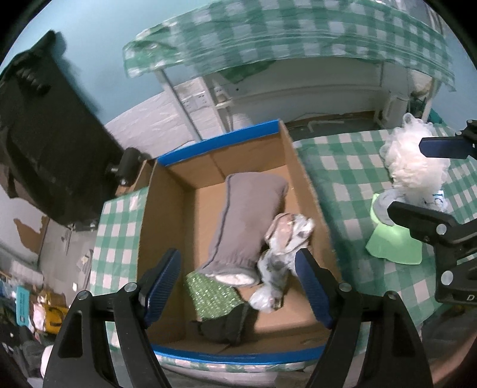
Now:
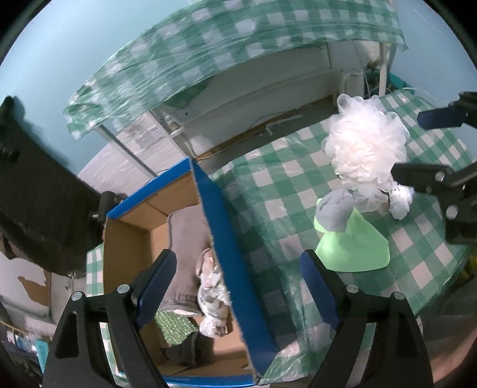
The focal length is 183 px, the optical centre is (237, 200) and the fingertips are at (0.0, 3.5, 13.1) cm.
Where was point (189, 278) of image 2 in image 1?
[258, 241]
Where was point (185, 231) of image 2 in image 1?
[253, 193]
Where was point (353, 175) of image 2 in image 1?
[407, 181]
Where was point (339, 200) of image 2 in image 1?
[396, 197]
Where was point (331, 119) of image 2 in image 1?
[396, 130]
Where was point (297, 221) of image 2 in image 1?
[357, 208]
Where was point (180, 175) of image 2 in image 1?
[265, 134]
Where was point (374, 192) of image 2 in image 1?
[419, 200]
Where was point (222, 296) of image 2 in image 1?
[292, 264]
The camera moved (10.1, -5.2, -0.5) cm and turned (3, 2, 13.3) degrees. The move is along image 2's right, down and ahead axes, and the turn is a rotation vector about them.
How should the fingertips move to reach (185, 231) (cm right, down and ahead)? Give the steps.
Match in image 1: (253, 193)
Lens distortion: small
With the camera's turn undone = (253, 193) rotated by (-3, -2, -13.3) degrees = (246, 200)
Parallax in x = 246 - 185 = 61 px
Pixels from centre = 246 - 237 = 9 px
Depth = (focal length · move right - pixels from centre · move ahead) / parallax = (183 · 10.1 - 9 · (-0.5)) / 61 = (1848.3 - (-4.5)) / 61 = 1852.8 / 61 = 30.4 cm
Right of the camera ≈ -8.9 cm
Down from the camera ≈ 5.3 cm
From the fingertips = (right, down, depth) - fingertips = (-8.9, 5.3, 30.4) - (0.0, 3.5, 13.1) = (-8.9, 1.8, 17.3) cm
Would the fingertips close on that exact spot? no
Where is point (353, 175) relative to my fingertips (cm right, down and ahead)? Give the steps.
Match in image 1: (407, 181)
Lens distortion: too large to triangulate
Estimated depth ≈ 23.2 cm
Right of the camera ≈ 17.3 cm
Down from the camera ≈ -3.7 cm
From the fingertips = (right, down, depth) - fingertips = (17.3, -3.7, 23.2) - (0.0, 3.5, 13.1) = (17.3, -7.2, 10.1) cm
Would the fingertips close on that exact spot? no
